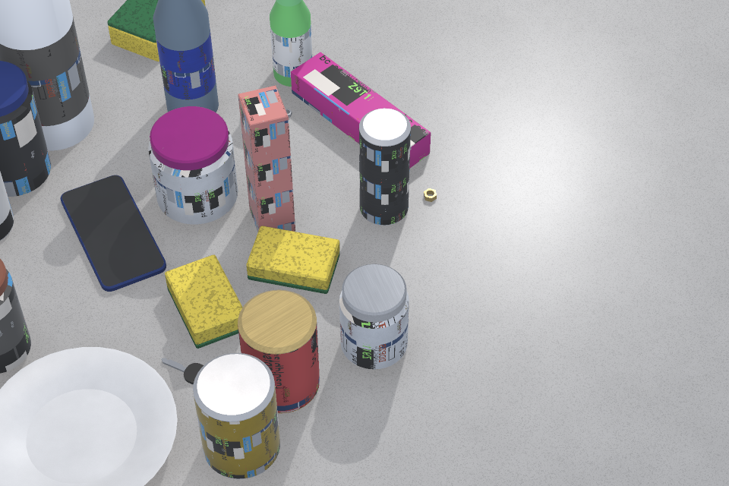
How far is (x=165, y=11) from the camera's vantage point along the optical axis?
154.7 cm

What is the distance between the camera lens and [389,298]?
1388 millimetres

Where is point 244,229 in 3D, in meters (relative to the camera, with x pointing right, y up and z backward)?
(-0.129, 0.014, -1.565)

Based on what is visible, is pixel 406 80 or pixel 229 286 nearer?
pixel 229 286

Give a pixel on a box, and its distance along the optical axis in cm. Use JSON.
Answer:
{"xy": [348, 101], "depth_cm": 163.6}

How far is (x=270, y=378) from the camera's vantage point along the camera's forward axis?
4.309ft

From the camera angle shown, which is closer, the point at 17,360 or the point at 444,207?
the point at 17,360

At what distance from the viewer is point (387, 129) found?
147.4 centimetres

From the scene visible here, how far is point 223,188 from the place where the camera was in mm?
1541

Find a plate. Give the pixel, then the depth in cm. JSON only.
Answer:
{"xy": [85, 421], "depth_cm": 140.9}

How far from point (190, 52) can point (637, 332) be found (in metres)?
0.56

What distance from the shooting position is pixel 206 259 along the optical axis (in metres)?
1.50

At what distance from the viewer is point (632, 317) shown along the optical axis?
1.49 meters

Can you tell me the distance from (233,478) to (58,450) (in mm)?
172

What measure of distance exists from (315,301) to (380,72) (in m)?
0.35

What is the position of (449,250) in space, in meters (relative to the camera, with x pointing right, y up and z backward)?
(0.090, -0.008, -1.546)

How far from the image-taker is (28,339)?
1452 mm

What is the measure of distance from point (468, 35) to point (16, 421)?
2.368ft

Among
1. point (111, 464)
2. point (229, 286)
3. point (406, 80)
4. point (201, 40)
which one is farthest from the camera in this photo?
point (406, 80)
